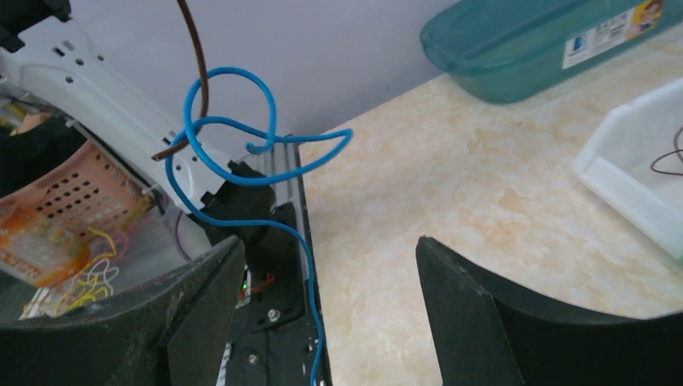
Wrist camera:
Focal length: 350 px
For alignment with the white bin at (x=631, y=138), the direction of travel is right.
From the viewpoint of this photo, the white bin is 0.32m away.
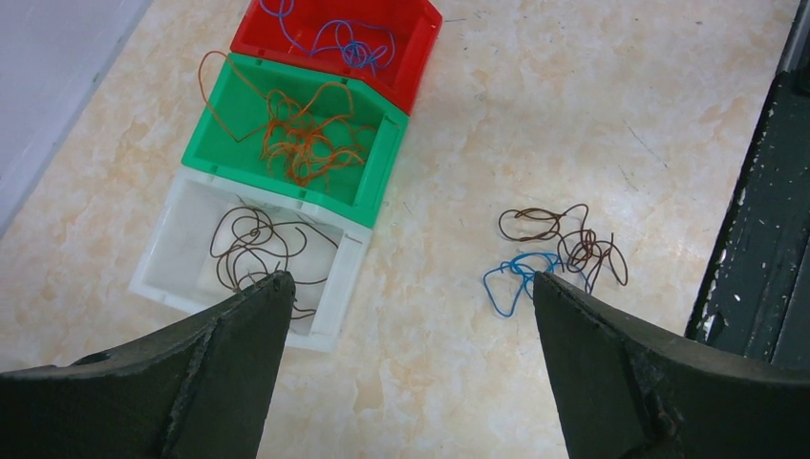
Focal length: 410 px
For alignment with the white bin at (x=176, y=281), the direction of travel is left.
From the viewpoint of this photo, the white bin is 0.40m away.
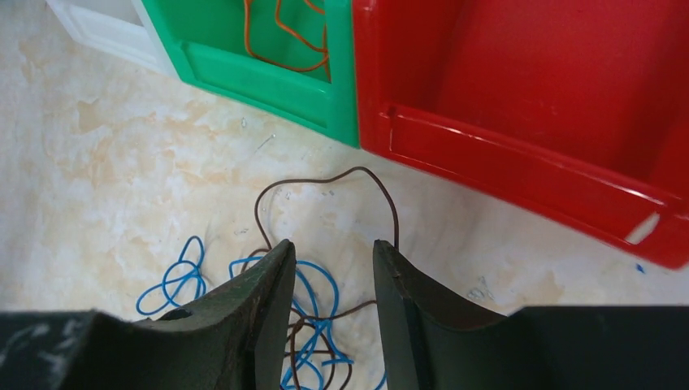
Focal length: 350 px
For alignment with the red bin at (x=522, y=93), the direction of travel is right.
From the viewpoint of this photo, the red bin is 0.16m away.
